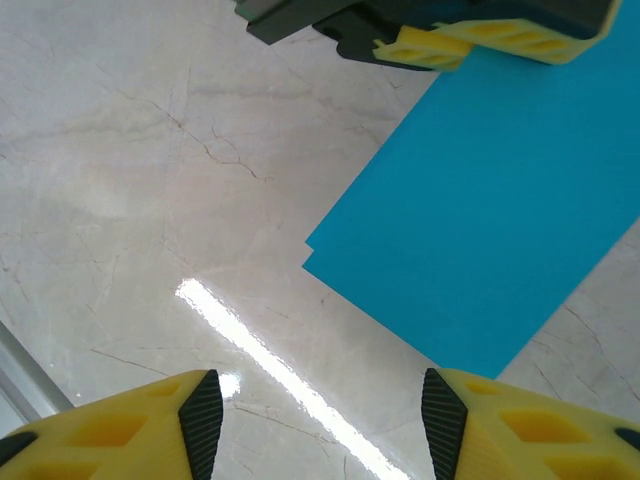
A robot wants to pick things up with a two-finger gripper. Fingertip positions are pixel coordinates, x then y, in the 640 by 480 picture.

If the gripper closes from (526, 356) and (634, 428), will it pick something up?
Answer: No

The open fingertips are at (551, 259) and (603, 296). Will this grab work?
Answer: No

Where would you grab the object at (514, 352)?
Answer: [[488, 325], [547, 363]]

